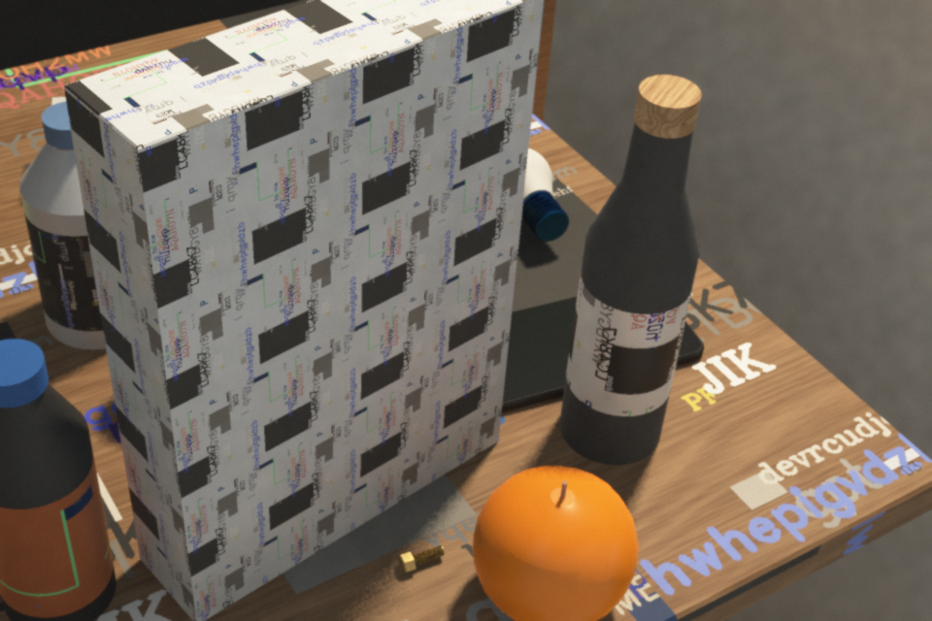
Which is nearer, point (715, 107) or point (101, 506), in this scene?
point (101, 506)

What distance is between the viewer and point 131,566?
2.300 ft

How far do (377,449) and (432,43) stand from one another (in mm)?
232

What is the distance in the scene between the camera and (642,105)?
2.113 ft

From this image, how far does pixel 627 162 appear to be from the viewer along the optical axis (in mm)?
671

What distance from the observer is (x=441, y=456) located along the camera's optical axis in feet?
2.454

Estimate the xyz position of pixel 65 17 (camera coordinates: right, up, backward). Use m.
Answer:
(-0.341, 0.249, -1.147)

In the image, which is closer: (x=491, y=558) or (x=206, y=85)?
(x=206, y=85)

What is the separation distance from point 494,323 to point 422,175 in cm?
13.1

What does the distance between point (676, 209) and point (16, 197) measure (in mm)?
493

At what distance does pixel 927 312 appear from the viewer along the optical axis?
1046mm

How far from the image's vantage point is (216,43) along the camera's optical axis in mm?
547

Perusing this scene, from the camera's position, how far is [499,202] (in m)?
0.657

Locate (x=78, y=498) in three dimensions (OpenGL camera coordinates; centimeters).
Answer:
(-17.8, -8.6, -61.9)

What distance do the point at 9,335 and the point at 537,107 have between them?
1769 mm

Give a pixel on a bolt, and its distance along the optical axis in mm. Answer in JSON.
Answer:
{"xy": [418, 558], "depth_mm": 707}

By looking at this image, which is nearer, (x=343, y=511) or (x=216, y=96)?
(x=216, y=96)

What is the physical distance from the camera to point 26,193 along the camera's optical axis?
765 millimetres
